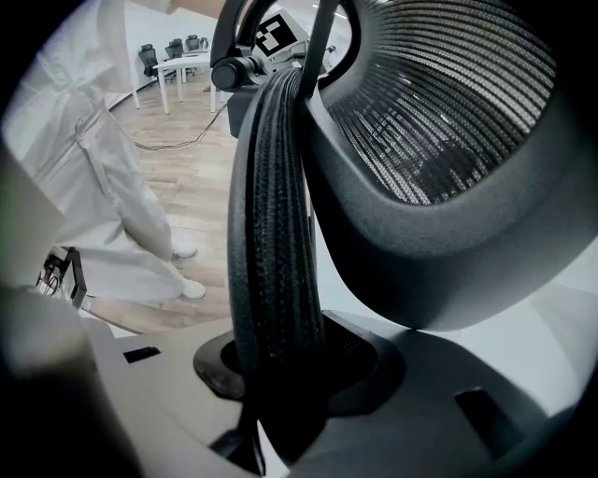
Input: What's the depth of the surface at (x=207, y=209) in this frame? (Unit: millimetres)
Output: 950 mm
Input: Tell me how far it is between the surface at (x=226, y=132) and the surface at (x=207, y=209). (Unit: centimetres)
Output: 110.4 cm
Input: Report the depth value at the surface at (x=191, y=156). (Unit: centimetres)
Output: 104.2 cm
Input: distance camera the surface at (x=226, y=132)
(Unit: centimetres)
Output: 131.7 cm
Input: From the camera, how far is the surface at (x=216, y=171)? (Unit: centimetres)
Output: 109.2 cm
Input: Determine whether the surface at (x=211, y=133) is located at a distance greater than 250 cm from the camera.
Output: no
